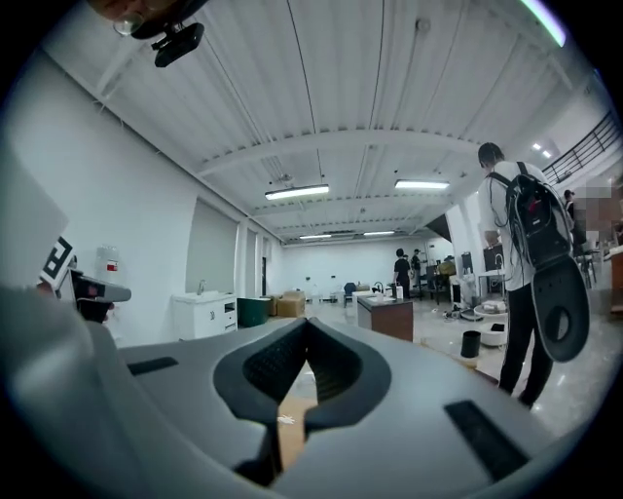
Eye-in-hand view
Determine whether the spot at pixel x=241, y=311 is positioned at a distance of less than 700 cm from the camera. Reply YES or NO. YES
If I'm looking through this camera, how far away is the spot at pixel x=191, y=273? Use centimeters. No need to be exact. 211 cm
How far away from the viewer does the spot at pixel x=394, y=228 sit? Use centimeters. No need to be exact. 460 cm
What is the Euclidean distance between the spot at pixel x=191, y=273 and the spot at pixel x=331, y=262? Use centimeters. No need to be exact. 401 cm
Depth-wise, which is further back, the spot at pixel x=347, y=136 or the spot at pixel x=331, y=262? the spot at pixel x=331, y=262
the camera and the spot at pixel x=350, y=172 more than 560 cm apart? Reply YES or NO. NO
I'm checking: the spot at pixel x=441, y=228 further than 1000 cm from the camera? Reply YES or NO. NO
